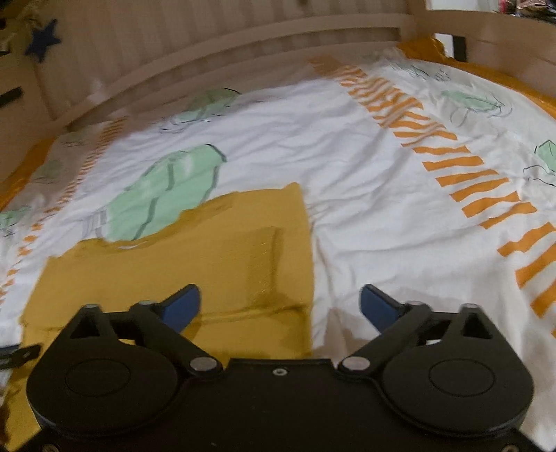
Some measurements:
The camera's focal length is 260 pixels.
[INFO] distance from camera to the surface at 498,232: 6.3 in
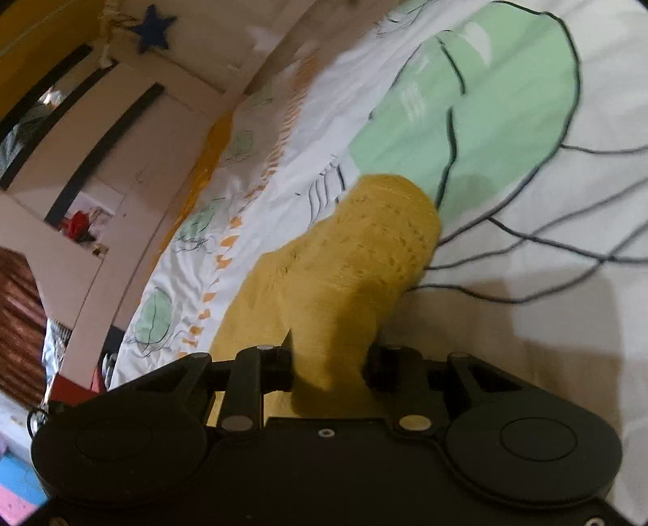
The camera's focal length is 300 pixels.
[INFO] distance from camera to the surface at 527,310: 3.4 in
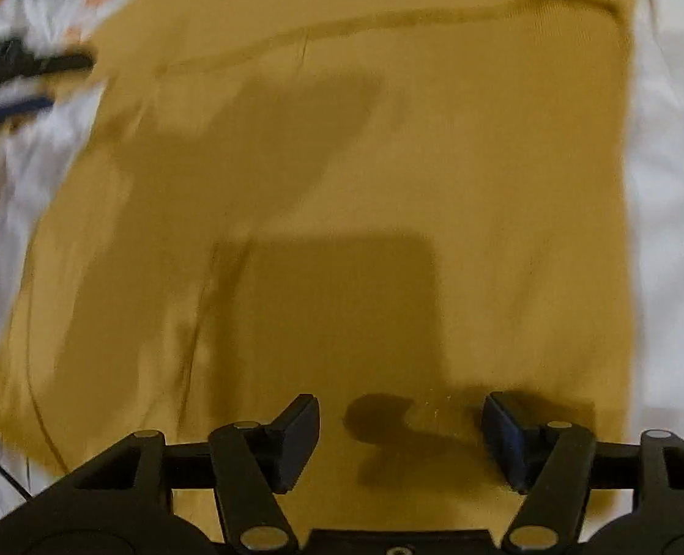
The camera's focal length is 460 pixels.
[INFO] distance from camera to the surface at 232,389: 7.3 in
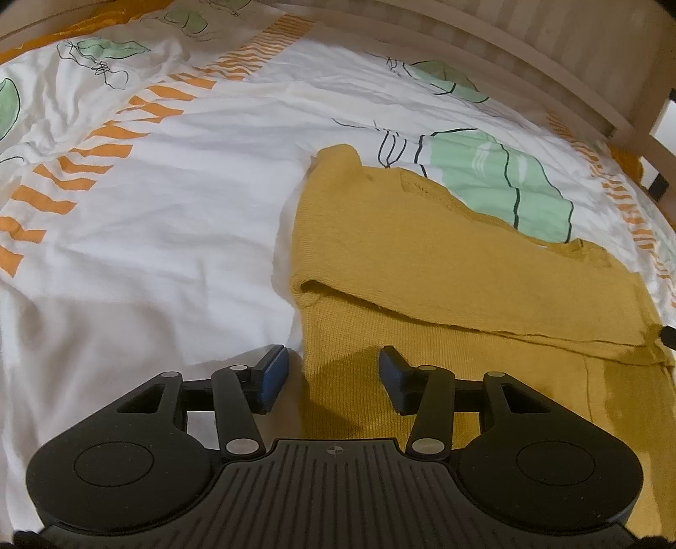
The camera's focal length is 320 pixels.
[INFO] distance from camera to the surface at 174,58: 13.9 in
